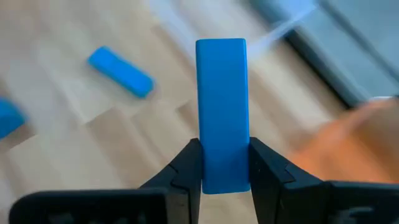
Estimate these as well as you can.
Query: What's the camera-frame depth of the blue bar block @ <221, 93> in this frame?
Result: Roughly 9.6 centimeters
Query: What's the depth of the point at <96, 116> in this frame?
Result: Roughly 23.1 centimeters
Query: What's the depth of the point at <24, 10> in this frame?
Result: Roughly 25.5 centimeters
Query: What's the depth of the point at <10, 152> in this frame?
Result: Roughly 20.8 centimeters
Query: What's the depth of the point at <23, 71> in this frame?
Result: Roughly 23.3 centimeters
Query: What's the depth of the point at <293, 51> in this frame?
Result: Roughly 29.6 centimeters
